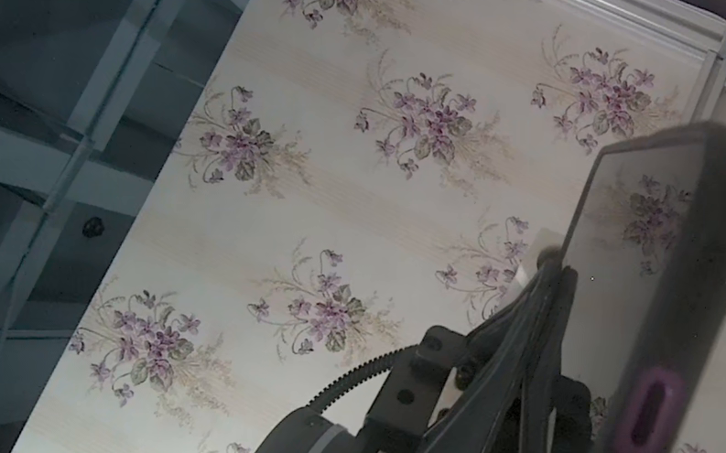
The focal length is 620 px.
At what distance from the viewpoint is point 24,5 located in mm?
2850

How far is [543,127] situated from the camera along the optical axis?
68.6 cm

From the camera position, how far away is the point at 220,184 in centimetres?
80.6

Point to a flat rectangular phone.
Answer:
(605,265)

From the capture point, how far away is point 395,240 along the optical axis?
0.73m

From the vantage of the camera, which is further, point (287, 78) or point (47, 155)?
point (47, 155)

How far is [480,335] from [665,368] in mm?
176

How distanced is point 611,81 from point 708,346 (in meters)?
0.66

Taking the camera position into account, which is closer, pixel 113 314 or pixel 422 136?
pixel 422 136

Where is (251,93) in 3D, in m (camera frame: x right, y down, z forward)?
(-0.117, -0.148, 0.812)

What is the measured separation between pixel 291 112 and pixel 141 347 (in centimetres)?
29.5

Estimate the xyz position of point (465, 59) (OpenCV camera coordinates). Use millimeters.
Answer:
(123, -184, 728)

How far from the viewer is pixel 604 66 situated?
0.67 m

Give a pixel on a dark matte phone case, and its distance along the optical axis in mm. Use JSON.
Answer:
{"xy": [711, 284], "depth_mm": 69}

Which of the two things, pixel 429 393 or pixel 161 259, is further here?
pixel 161 259

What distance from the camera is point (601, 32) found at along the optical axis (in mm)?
672

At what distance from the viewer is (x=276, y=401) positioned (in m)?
0.74

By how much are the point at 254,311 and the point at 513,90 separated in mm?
375

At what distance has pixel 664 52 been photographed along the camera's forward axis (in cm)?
64.3
